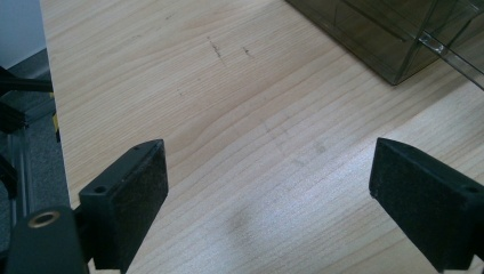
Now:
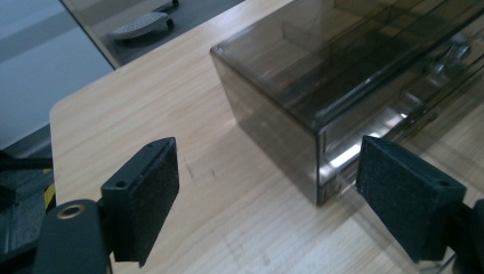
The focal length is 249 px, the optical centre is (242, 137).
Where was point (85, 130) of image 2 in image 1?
[82, 10]
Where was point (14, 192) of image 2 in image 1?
[23, 114]
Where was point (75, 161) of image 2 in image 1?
[73, 43]
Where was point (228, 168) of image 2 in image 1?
[267, 45]
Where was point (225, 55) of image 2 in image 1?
out of view
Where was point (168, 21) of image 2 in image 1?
out of view
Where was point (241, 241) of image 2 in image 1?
[286, 126]
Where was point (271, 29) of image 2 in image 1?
out of view
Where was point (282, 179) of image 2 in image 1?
[341, 57]
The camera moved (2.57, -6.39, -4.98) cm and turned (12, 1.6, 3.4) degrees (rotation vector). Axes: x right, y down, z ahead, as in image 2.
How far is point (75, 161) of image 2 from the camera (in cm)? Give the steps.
Same point in image 1: (73, 43)
Lens distortion: small
With the camera's turn undone = (73, 43) rotated by (-12, -1.6, -3.4) degrees = (68, 108)
Parallax in y = 108 - 161 = -53 px
Pixels from centre = 108 - 137 = -29 px
Depth = (focal length × move down - pixels from centre × move ahead) / parallax = (249 × (-6.39) - (-29) × (-4.98)) / (-53) = (-1591.11 - 144.42) / (-53) = -1735.53 / (-53) = 32.7 cm
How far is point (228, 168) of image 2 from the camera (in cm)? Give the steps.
Same point in image 1: (267, 45)
Lens distortion: small
With the camera's turn undone = (267, 45) rotated by (-12, -1.6, -3.4) degrees = (255, 100)
Parallax in y = 100 - 168 = -68 px
Pixels from centre = 100 - 137 = -37 px
Depth = (focal length × move down - pixels from centre × move ahead) / parallax = (249 × (-6.39) - (-37) × (-4.98)) / (-68) = (-1591.11 - 184.26) / (-68) = -1775.37 / (-68) = 26.1 cm
